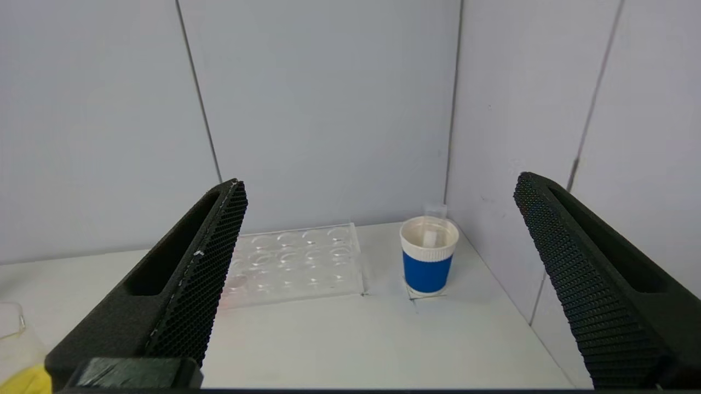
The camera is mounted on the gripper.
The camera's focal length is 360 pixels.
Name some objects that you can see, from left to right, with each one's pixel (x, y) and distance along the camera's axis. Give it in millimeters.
clear plastic tray: [280, 266]; 546 mm
blue and white cup: [429, 243]; 480 mm

